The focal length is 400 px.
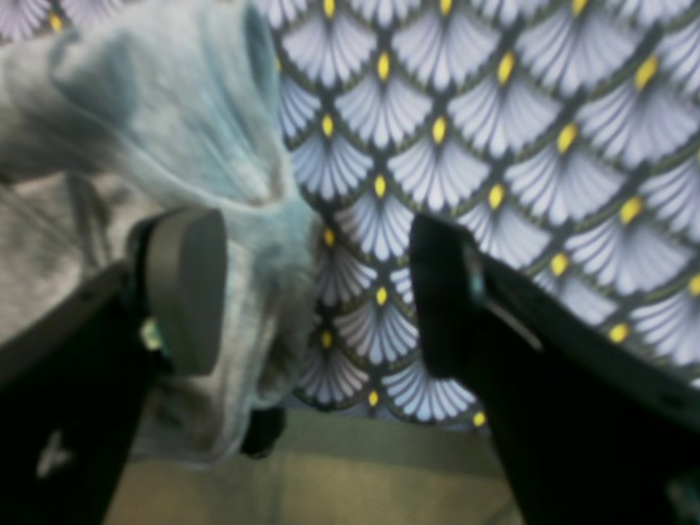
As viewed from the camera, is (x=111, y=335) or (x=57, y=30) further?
(x=57, y=30)

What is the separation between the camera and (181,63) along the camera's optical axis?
0.339 feet

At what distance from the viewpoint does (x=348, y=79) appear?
13.8 cm

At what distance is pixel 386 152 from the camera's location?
141 mm

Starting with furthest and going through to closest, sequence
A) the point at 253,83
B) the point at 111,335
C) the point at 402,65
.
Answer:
the point at 402,65
the point at 253,83
the point at 111,335

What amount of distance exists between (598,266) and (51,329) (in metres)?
0.152

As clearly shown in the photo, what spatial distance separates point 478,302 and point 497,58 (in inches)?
3.60

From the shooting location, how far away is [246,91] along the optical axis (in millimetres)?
105

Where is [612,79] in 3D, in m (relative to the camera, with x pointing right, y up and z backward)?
(0.079, 0.056, -0.128)

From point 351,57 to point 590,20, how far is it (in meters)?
0.073

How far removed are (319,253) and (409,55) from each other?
7.4cm

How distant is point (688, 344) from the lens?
0.138 meters

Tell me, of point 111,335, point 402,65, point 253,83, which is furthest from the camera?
point 402,65

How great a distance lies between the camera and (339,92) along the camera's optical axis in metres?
0.140

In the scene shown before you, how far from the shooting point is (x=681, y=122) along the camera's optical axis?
0.418 ft

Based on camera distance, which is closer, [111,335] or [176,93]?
[111,335]

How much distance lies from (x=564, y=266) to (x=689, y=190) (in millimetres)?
41

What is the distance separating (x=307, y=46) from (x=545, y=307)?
0.379 ft

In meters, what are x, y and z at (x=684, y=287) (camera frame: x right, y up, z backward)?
(0.106, -0.008, -0.136)

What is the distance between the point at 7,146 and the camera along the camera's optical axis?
0.121m

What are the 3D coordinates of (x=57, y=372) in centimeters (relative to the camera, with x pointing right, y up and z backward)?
(-4.7, -1.8, -6.1)

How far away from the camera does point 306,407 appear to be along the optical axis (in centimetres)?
16.1

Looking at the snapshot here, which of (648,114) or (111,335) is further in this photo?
(648,114)
